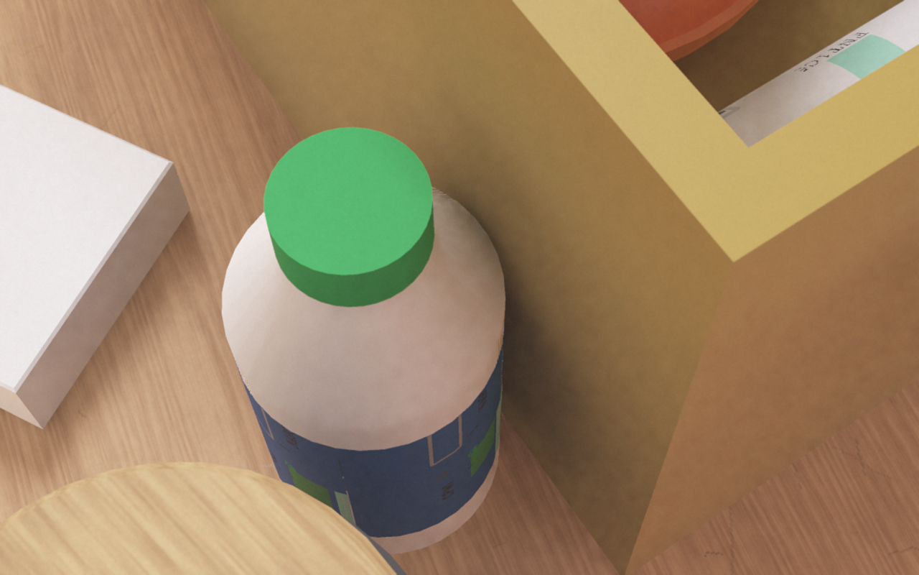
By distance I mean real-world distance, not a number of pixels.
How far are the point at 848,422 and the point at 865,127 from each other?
0.566 feet

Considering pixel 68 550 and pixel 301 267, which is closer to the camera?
pixel 68 550

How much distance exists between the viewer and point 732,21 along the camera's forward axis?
382 millimetres

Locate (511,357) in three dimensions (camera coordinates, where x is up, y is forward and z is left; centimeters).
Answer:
(-1.6, 33.6, -1.2)

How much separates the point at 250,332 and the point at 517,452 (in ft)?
0.362

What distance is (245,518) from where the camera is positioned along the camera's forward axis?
0.219m

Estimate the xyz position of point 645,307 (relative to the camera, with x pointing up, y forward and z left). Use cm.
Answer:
(-0.3, 24.2, -3.1)

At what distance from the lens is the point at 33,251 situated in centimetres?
36.7

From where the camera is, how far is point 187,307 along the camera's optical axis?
0.389 meters

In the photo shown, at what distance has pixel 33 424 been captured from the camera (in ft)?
1.225

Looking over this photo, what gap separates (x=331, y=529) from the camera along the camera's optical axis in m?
0.218

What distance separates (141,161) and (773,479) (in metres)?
0.182

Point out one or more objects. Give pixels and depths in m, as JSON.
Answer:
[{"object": "bottle", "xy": [371, 337], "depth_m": 0.268}]

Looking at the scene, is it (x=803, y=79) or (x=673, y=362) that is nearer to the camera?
(x=673, y=362)

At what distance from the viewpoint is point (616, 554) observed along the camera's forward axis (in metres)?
0.348

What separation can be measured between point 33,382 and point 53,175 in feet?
0.183

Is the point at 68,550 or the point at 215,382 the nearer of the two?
the point at 68,550

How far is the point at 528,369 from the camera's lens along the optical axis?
0.329 meters
